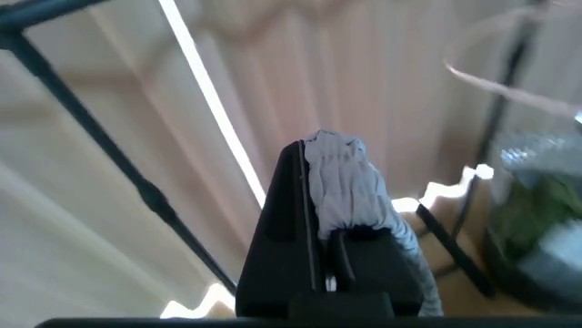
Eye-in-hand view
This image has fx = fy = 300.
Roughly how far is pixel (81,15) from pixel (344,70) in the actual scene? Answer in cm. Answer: Around 52.7 cm
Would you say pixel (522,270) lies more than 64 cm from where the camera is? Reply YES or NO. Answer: YES
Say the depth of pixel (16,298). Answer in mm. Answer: Around 832 mm
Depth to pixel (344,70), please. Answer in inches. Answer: Around 28.1 in
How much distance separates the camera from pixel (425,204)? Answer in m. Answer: Around 1.253 m
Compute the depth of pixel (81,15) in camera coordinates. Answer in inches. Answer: Around 18.8 in
